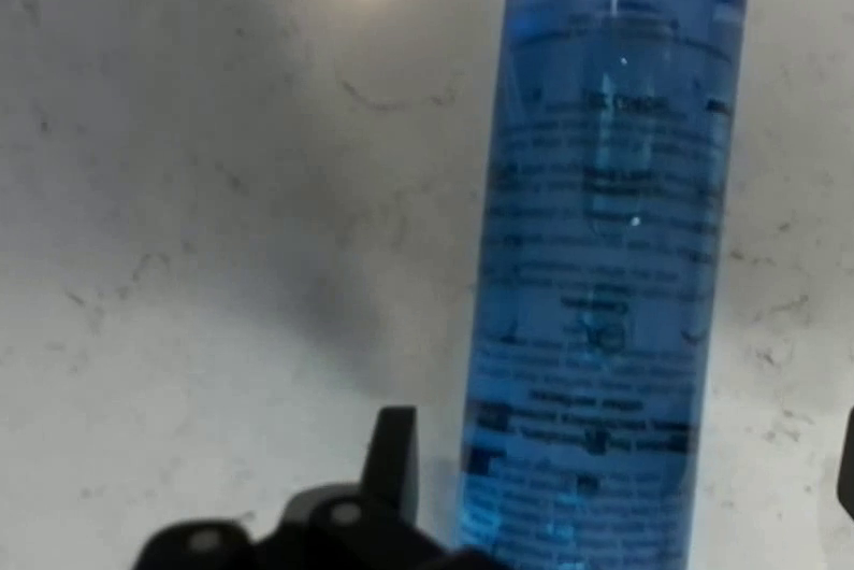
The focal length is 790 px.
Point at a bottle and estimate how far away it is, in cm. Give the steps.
Pixel: (623, 27)
Edges: (479, 268), (714, 293)
Size in the image = √((714 - 479)² + (293 - 268)²) = 236 px
Physical size ≈ 4.3 cm
Distance from the camera = focal length · physical size / size in the image = 790 · 4.3 / 236 = 14.4 cm
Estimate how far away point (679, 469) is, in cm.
14.2
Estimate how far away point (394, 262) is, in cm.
18.2
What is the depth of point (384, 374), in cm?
18.3
